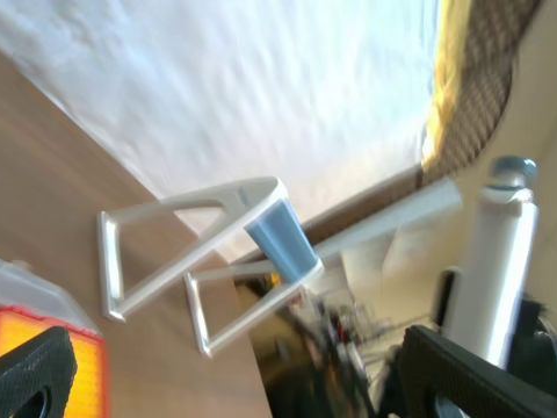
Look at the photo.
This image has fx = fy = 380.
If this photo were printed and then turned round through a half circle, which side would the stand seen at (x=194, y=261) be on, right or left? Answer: right
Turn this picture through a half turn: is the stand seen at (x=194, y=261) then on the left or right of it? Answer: right
